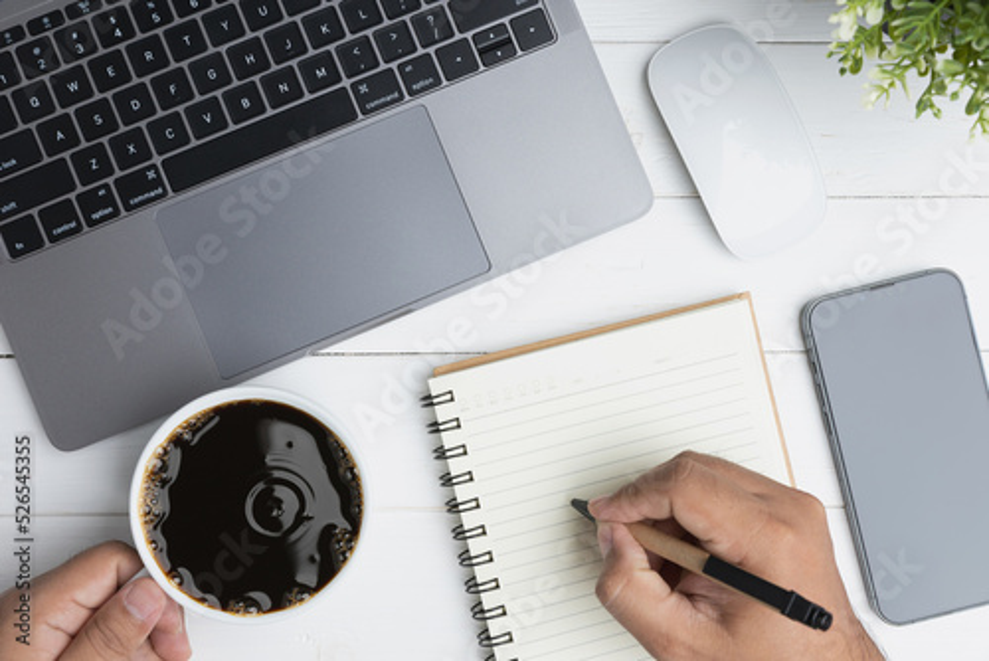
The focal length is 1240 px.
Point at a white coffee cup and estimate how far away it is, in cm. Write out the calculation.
Location: (153, 458)
Edges: (194, 612), (285, 392)
Apparent size = sqrt((285 - 194)^2 + (612 - 392)^2) = 238 px
Actual size ≈ 10.3 cm
Depth = focal length * actual size / apparent size = 1240 * 10.3 / 238 = 53.7 cm
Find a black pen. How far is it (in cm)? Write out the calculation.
Location: (722, 572)
Edges: (570, 501), (829, 624)
Apparent size = sqrt((829 - 570)^2 + (624 - 501)^2) = 287 px
Actual size ≈ 12.0 cm
Depth = focal length * actual size / apparent size = 1240 * 12.0 / 287 = 51.8 cm
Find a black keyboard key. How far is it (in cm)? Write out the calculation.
Location: (260, 139)
Edges: (169, 177), (353, 101)
Apparent size = sqrt((353 - 169)^2 + (177 - 101)^2) = 199 px
Actual size ≈ 9.2 cm
Depth = focal length * actual size / apparent size = 1240 * 9.2 / 199 = 57.3 cm
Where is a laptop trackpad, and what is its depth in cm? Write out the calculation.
Location: (321, 240)
Edges: (190, 295), (455, 188)
Apparent size = sqrt((455 - 190)^2 + (295 - 188)^2) = 286 px
Actual size ≈ 13.4 cm
Depth = focal length * actual size / apparent size = 1240 * 13.4 / 286 = 58.1 cm
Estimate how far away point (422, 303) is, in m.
0.590
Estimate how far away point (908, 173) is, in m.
0.632
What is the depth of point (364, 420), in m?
0.608
